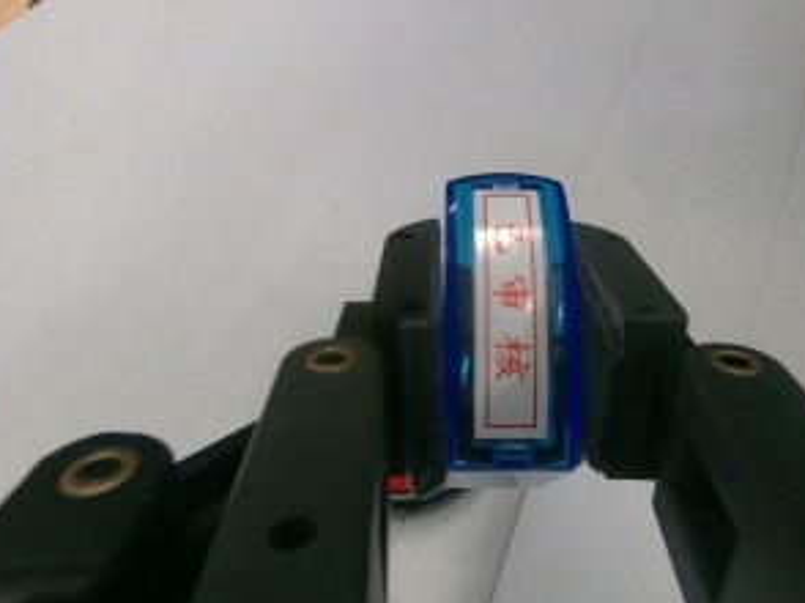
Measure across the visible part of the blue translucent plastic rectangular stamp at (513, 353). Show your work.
True size ≈ 5.5 cm
Edge pixels: (513, 174), (513, 483)
Apparent size = 483 - 174 = 309 px
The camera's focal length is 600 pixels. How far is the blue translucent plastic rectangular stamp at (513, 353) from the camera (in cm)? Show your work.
Distance = focal length · true size / apparent size = 600 · 5.5 / 309 = 10.7 cm
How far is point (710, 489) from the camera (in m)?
0.076
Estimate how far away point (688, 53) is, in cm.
32.6
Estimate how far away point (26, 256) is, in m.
0.237
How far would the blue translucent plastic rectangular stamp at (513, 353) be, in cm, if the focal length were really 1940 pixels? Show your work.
Distance = focal length · true size / apparent size = 1940 · 5.5 / 309 = 34.5 cm
